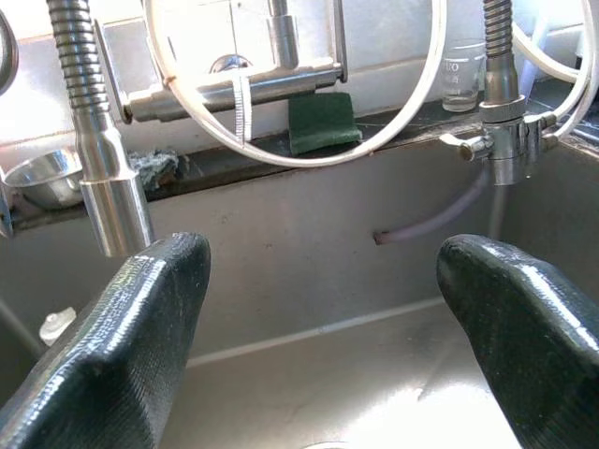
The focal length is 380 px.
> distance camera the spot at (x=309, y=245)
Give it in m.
0.38m.
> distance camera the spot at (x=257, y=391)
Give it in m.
0.40m.
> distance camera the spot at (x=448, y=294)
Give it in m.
0.10m.
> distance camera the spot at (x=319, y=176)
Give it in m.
0.34m.
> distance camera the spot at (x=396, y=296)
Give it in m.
0.44m.
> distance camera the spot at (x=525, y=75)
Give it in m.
0.31m.
